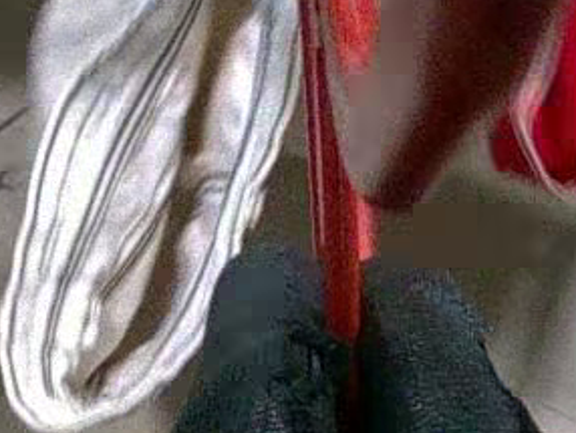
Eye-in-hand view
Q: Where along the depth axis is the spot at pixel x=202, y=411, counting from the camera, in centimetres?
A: I'd say 6 centimetres.
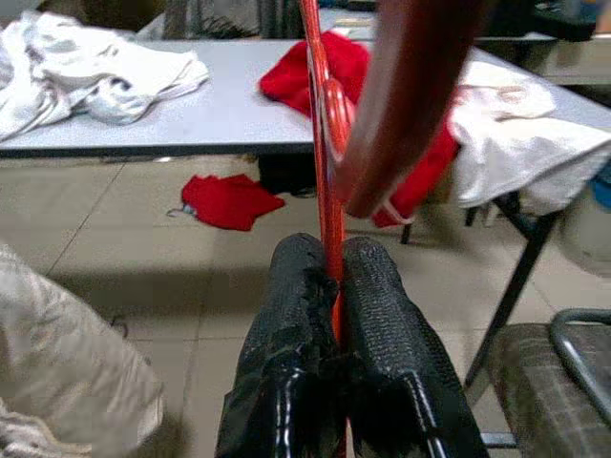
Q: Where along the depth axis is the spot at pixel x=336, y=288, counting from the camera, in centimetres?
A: I'd say 7 centimetres.
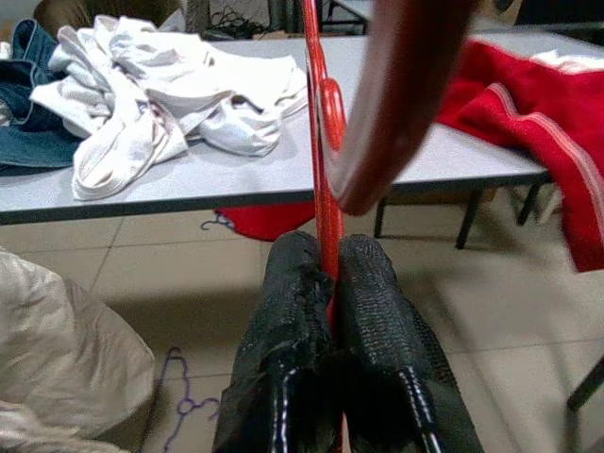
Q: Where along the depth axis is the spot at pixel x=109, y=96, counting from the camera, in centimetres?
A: I'd say 42 centimetres.
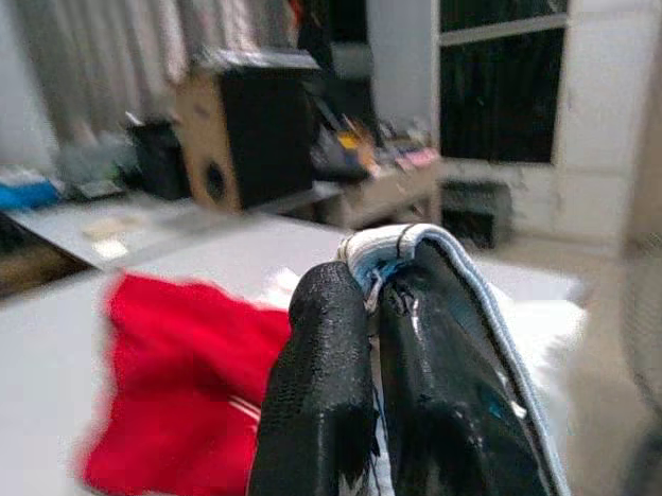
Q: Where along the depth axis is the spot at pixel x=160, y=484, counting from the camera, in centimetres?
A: I'd say 32 centimetres.
